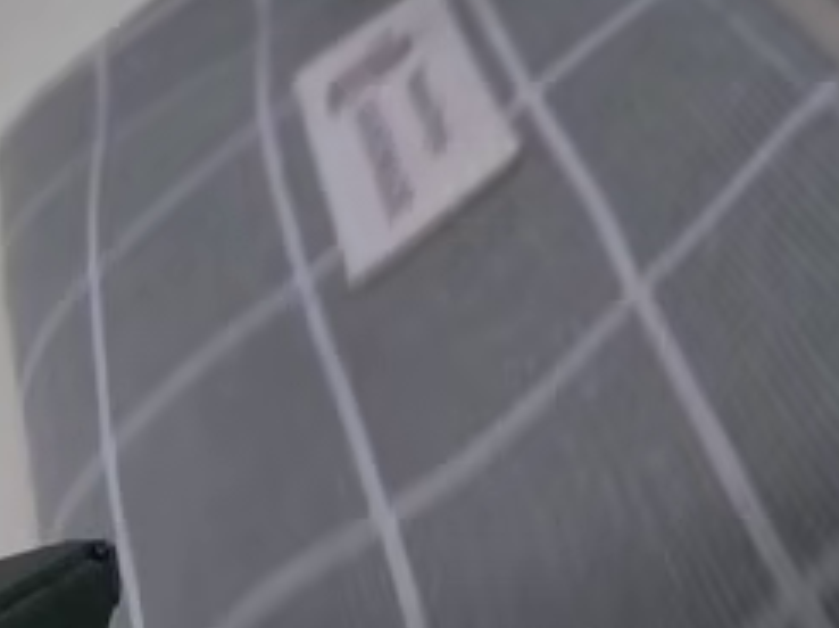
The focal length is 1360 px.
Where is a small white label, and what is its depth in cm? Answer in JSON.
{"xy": [414, 138], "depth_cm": 16.4}
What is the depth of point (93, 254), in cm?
20.8
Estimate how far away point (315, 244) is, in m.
0.165
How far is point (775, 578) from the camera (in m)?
0.095
